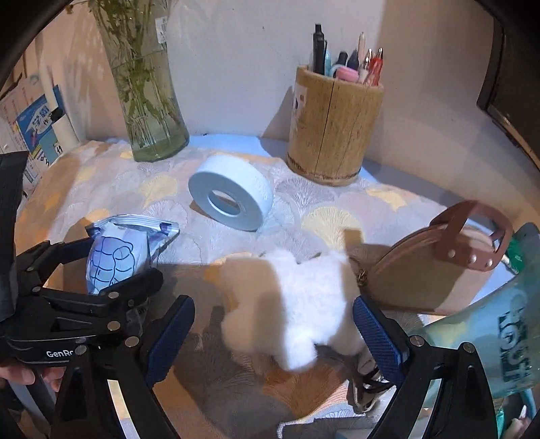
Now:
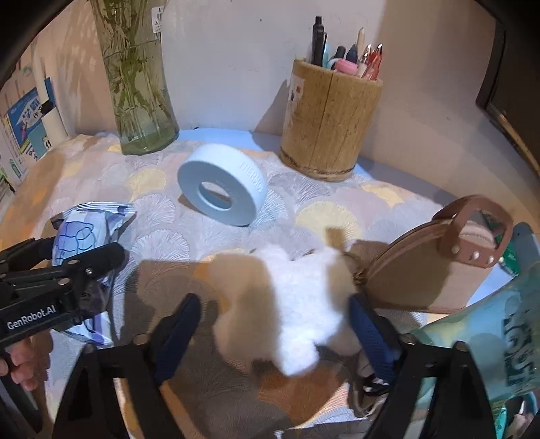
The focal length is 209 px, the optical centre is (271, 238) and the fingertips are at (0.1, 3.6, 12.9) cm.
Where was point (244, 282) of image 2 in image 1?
[252, 283]
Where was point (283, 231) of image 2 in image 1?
[289, 235]
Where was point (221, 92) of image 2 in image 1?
[228, 100]
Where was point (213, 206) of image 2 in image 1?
[223, 213]
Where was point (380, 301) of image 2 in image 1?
[381, 303]
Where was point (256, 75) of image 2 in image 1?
[261, 83]
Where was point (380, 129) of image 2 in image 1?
[385, 132]
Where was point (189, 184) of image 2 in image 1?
[199, 192]
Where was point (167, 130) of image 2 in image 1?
[177, 137]
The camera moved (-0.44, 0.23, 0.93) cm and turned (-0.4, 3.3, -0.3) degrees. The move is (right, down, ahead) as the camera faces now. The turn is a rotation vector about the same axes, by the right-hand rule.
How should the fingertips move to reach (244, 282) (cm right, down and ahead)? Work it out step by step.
In image 1: (252, 283)
Lens distortion: small
With the camera's turn undone = (252, 283) rotated by (0.4, -3.3, 0.3) degrees = (240, 282)
Parallax in x = 240 - 244 = -4 px, too small to triangulate
Estimated depth ≈ 12.1 cm
Right of the camera = (x - centre x) × depth / focal length = (244 - 271) × 12.1 / 209 = -1.6 cm
Down from the camera = (y - centre y) × depth / focal length = (282 - 238) × 12.1 / 209 = 2.5 cm
Offset = (right, down, depth) - fingertips = (-1.6, 2.5, 12.1) - (0.1, 3.6, 12.9) = (-1.7, -1.1, -0.8) cm
Between the fingers? maybe
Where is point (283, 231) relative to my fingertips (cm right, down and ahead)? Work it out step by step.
In image 1: (289, 235)
Lens distortion: small
With the camera's turn undone = (289, 235) rotated by (0.4, -3.3, 0.3) degrees = (277, 234)
Parallax in x = 277 - 283 = -6 px, too small to triangulate
Estimated depth ≈ 16.5 cm
Right of the camera = (x - centre x) × depth / focal length = (283 - 271) × 16.5 / 209 = 0.9 cm
Down from the camera = (y - centre y) × depth / focal length = (231 - 238) × 16.5 / 209 = -0.6 cm
Offset = (right, down, depth) - fingertips = (0.9, -0.6, 16.5) - (0.1, 3.6, 12.9) = (0.8, -4.2, 3.6) cm
Between the fingers? no
